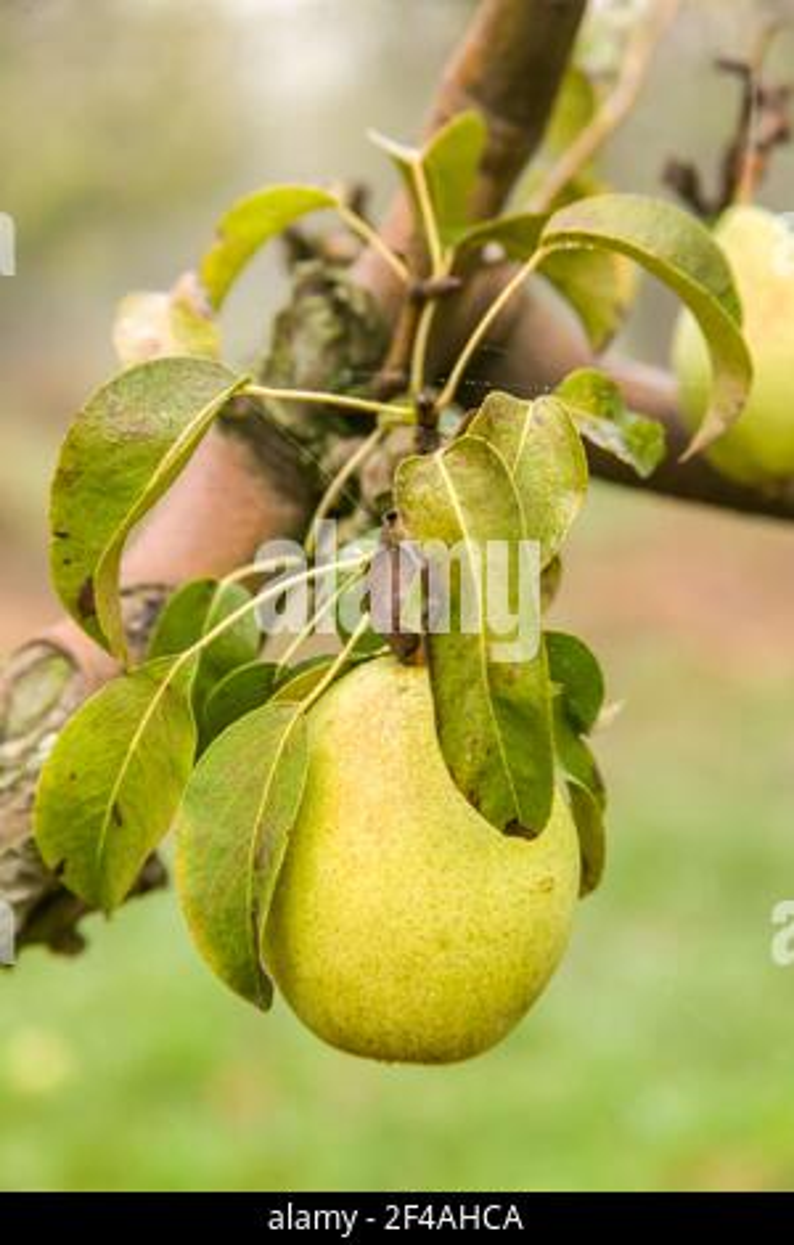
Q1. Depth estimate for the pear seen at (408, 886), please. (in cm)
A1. 69.1cm.

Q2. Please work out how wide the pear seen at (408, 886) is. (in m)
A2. 0.071m.

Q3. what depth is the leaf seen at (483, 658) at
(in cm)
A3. 64.7cm.

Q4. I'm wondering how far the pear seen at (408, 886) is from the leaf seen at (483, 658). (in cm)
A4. 6.8cm.

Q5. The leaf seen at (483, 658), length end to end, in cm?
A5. 7.8cm.

